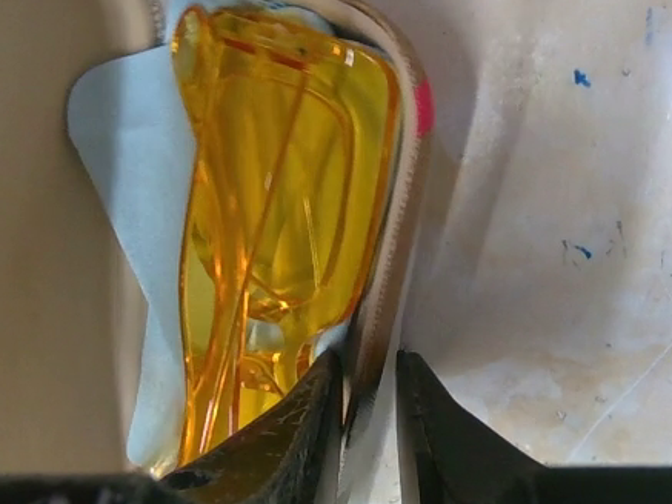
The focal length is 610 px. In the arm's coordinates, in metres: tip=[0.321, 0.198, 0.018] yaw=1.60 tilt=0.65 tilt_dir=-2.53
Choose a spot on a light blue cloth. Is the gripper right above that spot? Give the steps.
Light blue cloth: pixel (126, 114)
Spot straight below the gripper: (372, 363)
Gap right in the image: about -0.049 m
Gap up in the image: about 0.059 m
Image right, in the arm's axes = (cos(yaw), sin(yaw)) = (cos(1.60), sin(1.60)) = (-0.029, 1.000)
Image up, in the arm's axes = (-sin(yaw), cos(yaw)) = (-1.000, -0.029)
Move = gap right * image right + gap up * image up = -0.049 * (-0.029, 1.000) + 0.059 * (-1.000, -0.029) = (-0.058, -0.051) m
Target = tip + move = (0.321, 0.198) + (-0.058, -0.051) = (0.263, 0.147) m
Length of the move = sqrt((-0.058)^2 + (-0.051)^2) = 0.077 m
Lined up (within 0.02 m)? 0.077 >= 0.02, so no
